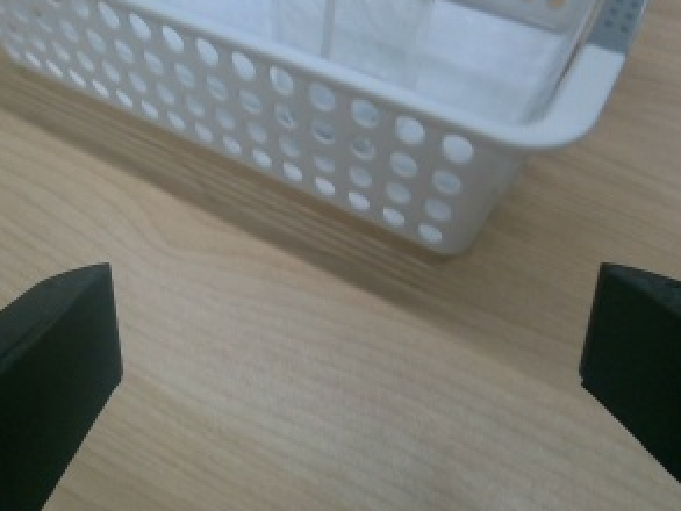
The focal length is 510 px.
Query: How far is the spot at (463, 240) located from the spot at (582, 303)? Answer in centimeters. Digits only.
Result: 4.9
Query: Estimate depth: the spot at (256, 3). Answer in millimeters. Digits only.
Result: 269
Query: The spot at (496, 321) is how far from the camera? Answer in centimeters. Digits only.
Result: 18.0
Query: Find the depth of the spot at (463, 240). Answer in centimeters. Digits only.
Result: 17.7
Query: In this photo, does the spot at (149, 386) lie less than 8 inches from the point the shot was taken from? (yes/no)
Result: yes
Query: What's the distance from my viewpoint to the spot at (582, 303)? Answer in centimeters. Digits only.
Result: 18.5
